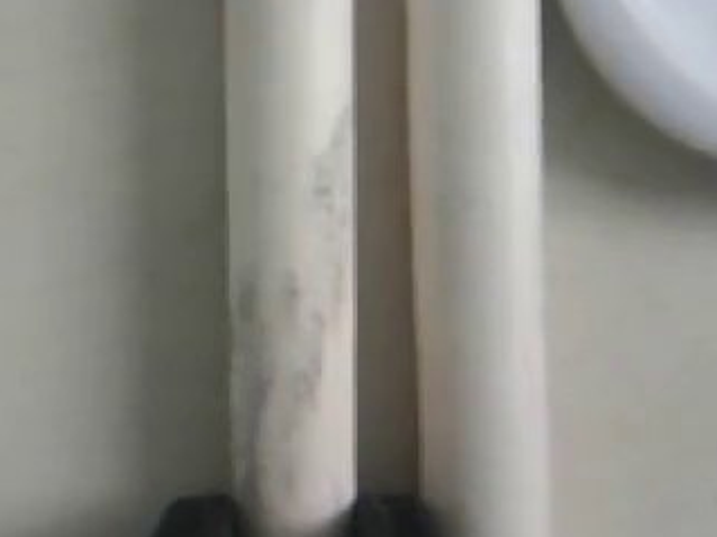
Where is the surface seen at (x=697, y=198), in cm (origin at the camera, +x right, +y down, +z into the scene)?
(3.8, -0.8, 12.9)

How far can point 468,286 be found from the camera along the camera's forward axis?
11.4 cm

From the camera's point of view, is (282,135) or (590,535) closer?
(282,135)

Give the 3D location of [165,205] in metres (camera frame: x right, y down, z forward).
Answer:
(-0.021, -0.007, 0.121)

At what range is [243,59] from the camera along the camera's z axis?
4.36 inches

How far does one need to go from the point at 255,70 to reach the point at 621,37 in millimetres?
42

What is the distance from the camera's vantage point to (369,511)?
0.110 meters

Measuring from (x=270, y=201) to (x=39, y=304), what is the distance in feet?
0.100

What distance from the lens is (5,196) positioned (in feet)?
0.390

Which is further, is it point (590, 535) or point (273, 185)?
point (590, 535)

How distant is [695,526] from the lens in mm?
131

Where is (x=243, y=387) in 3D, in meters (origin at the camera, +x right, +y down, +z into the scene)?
(-0.011, 0.012, 0.110)

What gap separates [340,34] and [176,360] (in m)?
0.040

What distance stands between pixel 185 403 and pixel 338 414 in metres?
0.021

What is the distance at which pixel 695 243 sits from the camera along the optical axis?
0.423ft

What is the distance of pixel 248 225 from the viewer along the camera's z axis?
110mm

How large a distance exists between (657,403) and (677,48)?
4.0 cm

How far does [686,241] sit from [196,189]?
0.056m

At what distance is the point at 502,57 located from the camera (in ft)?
0.373

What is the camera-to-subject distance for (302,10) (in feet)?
0.359
